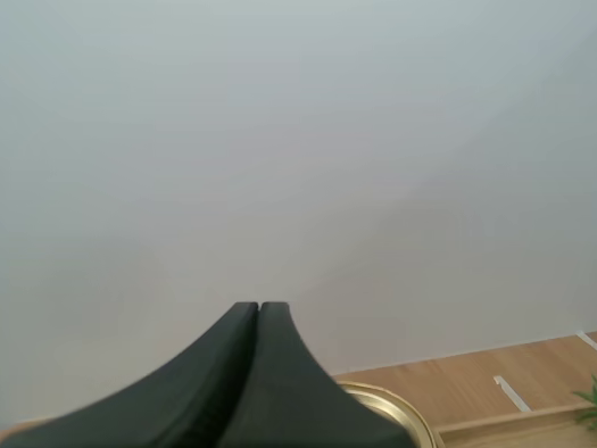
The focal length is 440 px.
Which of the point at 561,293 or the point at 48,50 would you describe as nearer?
the point at 48,50

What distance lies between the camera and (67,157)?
488 millimetres

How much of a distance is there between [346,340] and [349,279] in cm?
9.2

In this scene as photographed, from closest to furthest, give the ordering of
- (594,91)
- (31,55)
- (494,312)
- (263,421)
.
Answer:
(263,421), (31,55), (594,91), (494,312)

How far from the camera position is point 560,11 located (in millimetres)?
493

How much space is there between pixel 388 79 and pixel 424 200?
0.158 m

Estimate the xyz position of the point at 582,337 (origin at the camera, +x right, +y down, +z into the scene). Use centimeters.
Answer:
(41.7, 16.6, 63.8)

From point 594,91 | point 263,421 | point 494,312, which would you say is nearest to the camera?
point 263,421

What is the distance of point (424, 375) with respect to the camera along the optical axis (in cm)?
59.7

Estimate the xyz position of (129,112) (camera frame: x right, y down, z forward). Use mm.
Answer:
(-184, -122, 478)

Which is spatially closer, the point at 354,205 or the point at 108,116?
the point at 108,116

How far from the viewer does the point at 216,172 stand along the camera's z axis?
0.512m

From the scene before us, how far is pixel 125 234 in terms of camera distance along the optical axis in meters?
0.526

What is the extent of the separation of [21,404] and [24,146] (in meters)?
0.341

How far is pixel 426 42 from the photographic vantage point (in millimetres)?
487

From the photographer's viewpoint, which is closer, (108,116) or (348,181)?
(108,116)

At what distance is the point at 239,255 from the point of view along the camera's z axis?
0.551 meters

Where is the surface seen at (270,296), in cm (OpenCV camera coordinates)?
(-3.6, 9.3, 57.4)

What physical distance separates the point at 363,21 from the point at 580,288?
1.589 ft

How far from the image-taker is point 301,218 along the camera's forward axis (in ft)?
1.783

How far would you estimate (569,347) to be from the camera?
0.619 m

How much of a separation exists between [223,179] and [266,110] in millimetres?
93

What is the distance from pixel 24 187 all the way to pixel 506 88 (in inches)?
22.35
